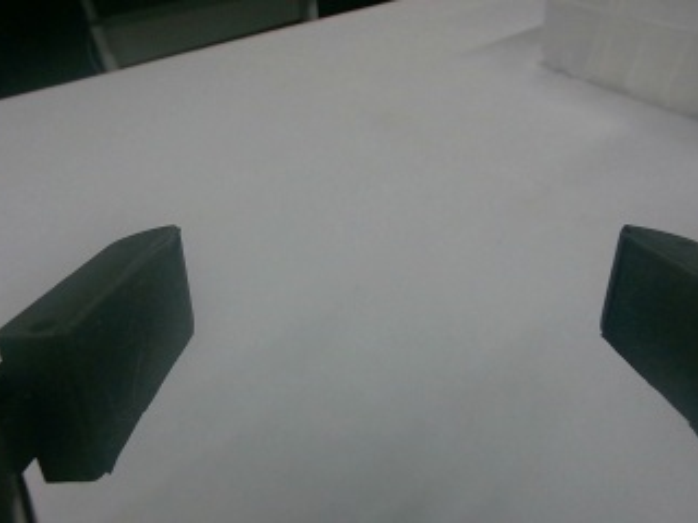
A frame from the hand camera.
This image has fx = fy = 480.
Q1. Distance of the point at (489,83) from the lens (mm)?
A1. 355 mm.

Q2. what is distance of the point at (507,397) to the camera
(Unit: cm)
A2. 15.7 cm.

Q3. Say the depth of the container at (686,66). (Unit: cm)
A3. 28.5 cm.

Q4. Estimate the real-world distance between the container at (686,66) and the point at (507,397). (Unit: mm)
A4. 263 mm.

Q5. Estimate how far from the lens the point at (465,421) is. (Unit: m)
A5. 0.151 m.

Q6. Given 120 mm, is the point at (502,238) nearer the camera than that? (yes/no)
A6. No.

